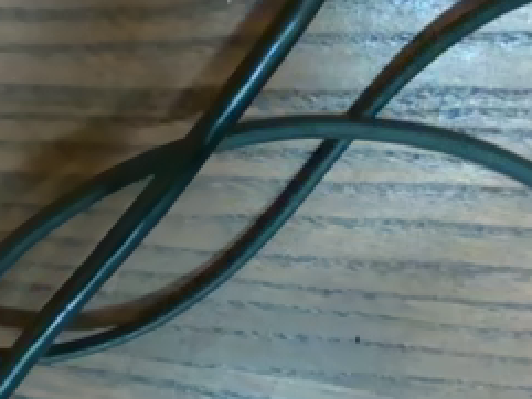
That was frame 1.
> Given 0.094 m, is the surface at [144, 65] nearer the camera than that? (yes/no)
No
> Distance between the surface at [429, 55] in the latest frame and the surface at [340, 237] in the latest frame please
approx 0.035 m
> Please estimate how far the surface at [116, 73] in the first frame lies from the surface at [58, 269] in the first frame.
Best guess: 0.039 m.
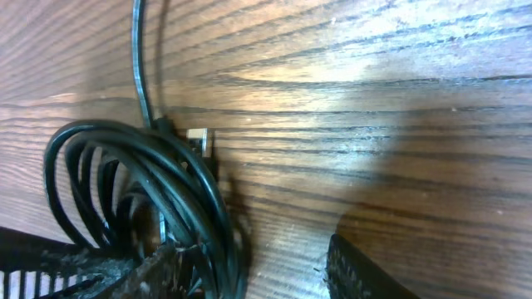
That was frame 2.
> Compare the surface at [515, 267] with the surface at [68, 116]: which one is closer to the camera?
The surface at [515, 267], it seems.
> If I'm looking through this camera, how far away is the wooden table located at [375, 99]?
0.089 m.
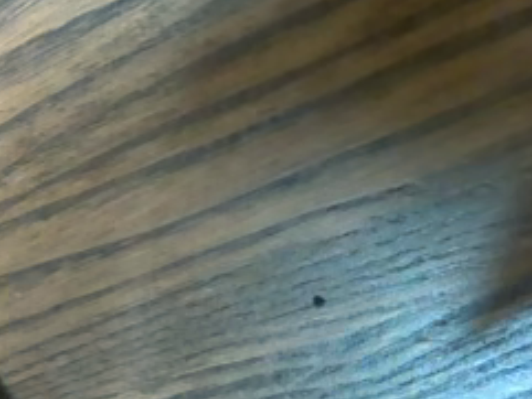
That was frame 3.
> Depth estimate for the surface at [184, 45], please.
About 0.109 m.
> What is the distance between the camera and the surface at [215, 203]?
0.118 m, roughly.
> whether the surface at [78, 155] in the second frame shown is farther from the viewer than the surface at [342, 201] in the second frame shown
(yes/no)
Yes
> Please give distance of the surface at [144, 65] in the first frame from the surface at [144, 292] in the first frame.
About 0.042 m, straight-line.
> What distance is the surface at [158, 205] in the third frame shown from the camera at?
Estimated at 0.120 m.
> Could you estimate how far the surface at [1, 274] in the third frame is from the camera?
It's about 0.130 m away.
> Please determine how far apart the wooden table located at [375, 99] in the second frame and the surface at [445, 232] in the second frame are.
approx 0.047 m
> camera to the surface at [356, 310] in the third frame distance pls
I'd say 0.122 m.
